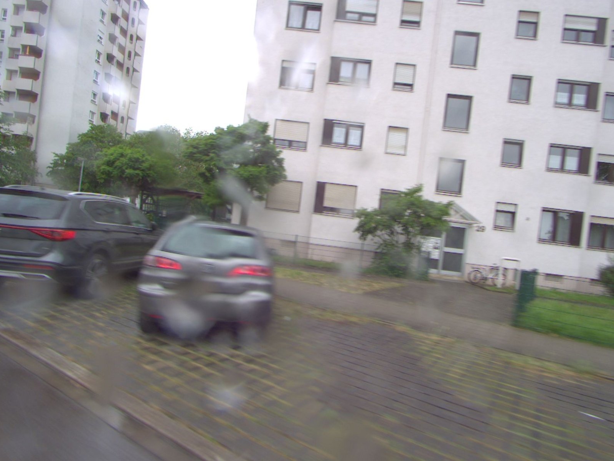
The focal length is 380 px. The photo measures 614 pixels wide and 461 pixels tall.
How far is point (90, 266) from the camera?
6108mm

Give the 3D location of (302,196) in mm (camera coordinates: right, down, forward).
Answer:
(-192, -1534, 18103)

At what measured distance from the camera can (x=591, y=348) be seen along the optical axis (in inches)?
248

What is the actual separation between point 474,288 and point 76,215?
13.0 metres

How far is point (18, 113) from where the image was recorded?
158 ft

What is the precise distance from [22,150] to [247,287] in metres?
45.3

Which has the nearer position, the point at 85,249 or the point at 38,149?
the point at 85,249

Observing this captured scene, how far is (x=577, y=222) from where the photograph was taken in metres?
16.1

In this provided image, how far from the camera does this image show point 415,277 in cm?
1405

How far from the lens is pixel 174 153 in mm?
40983

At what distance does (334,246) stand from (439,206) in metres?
5.12

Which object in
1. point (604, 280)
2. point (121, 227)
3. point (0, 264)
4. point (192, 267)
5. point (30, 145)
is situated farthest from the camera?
point (30, 145)

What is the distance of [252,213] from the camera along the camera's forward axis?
60.2ft

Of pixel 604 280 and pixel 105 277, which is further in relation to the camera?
pixel 604 280

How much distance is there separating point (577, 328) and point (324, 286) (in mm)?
5657

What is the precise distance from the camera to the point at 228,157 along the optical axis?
14.2 m

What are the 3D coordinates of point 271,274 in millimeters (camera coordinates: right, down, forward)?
(-446, 529, 4788)

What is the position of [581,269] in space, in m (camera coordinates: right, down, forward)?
(12.60, 1.74, 16.76)

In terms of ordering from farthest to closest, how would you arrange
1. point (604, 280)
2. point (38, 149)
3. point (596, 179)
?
point (38, 149), point (596, 179), point (604, 280)

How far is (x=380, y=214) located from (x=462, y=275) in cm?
485

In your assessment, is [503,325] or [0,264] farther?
[503,325]

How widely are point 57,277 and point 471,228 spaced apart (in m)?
15.5

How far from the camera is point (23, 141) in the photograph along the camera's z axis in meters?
45.2
